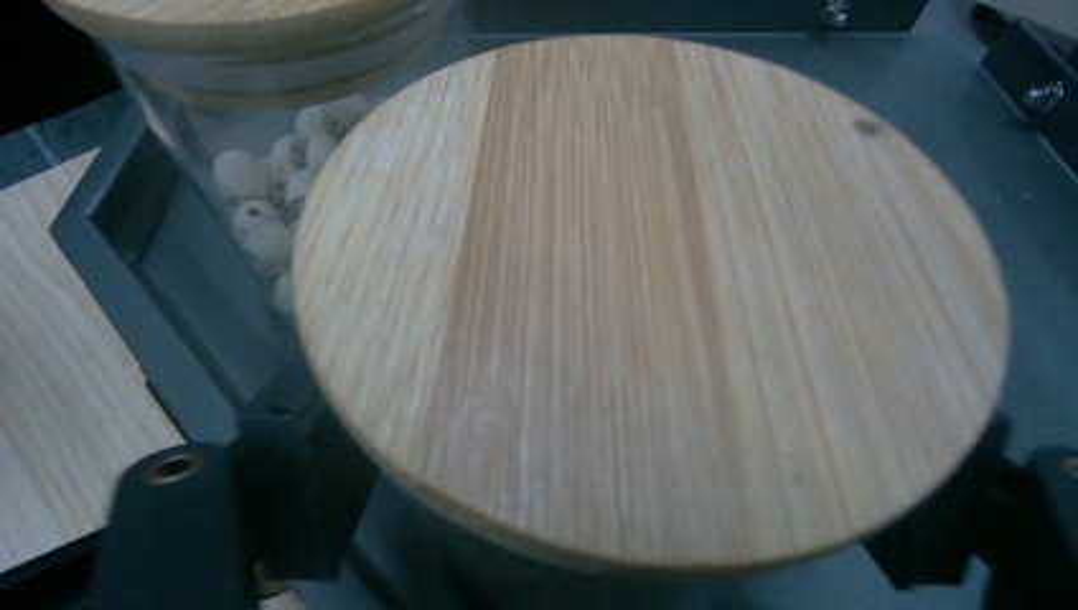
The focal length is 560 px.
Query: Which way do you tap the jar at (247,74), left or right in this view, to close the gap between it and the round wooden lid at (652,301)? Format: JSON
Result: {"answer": "right"}
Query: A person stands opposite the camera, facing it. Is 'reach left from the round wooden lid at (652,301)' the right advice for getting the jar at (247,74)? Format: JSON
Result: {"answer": "no"}
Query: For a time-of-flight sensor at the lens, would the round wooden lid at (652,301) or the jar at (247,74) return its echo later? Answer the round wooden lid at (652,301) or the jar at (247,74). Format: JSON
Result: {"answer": "the jar"}
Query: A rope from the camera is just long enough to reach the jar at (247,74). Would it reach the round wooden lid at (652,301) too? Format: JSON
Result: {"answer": "yes"}
